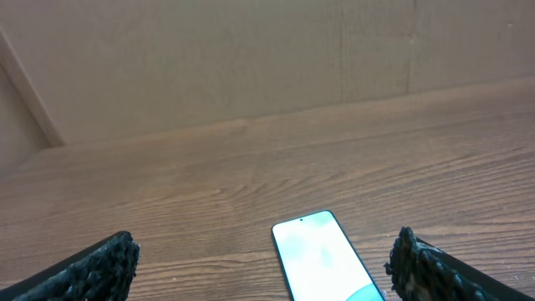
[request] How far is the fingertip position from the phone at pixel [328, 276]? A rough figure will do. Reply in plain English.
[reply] The gap is 19 cm.
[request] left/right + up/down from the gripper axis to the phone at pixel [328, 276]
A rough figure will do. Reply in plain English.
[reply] It's 6 cm to the right and 14 cm down in the gripper's frame.
